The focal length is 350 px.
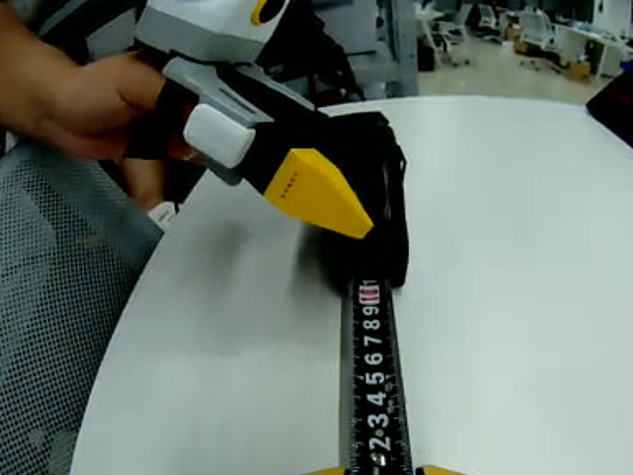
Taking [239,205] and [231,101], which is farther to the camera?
[239,205]

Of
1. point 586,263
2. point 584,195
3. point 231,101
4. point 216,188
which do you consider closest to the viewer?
point 231,101

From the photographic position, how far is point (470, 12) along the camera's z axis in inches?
158.82

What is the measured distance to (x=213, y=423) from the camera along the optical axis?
0.505ft

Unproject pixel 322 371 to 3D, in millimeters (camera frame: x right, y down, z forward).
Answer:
(2, 67, 165)

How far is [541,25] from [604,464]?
4878 millimetres

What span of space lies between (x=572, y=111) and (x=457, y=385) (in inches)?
18.78

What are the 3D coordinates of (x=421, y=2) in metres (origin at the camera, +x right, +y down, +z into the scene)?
(1.187, -3.256, 3.802)

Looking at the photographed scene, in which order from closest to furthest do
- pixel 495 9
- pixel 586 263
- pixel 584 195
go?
pixel 586 263 < pixel 584 195 < pixel 495 9

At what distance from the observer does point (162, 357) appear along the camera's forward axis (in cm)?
19.5

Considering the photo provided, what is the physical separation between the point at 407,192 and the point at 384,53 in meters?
0.99

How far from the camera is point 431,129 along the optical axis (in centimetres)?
36.7

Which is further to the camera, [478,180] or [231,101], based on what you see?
[478,180]

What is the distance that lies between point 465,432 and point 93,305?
0.28 meters

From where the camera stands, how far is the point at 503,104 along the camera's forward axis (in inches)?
16.44

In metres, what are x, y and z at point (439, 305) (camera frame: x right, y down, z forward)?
(0.067, 0.037, 0.180)

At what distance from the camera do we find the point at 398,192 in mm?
179

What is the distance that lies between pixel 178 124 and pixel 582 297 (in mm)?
251

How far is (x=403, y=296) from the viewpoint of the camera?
19.2cm

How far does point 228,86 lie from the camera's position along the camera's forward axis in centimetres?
17.0

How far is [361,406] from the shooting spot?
0.390 ft

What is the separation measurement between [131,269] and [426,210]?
25.8cm

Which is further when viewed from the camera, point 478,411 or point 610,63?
point 610,63
